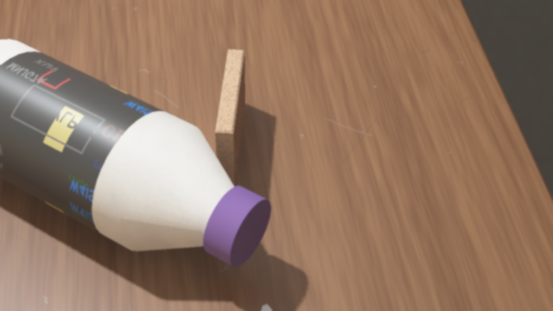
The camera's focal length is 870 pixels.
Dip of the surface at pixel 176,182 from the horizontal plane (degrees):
36
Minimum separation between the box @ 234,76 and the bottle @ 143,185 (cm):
0.5
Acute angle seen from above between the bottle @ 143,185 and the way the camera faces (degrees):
59
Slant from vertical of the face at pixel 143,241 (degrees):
10
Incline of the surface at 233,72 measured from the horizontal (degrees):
0
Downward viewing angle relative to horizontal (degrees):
47
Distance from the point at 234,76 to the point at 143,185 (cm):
8.7
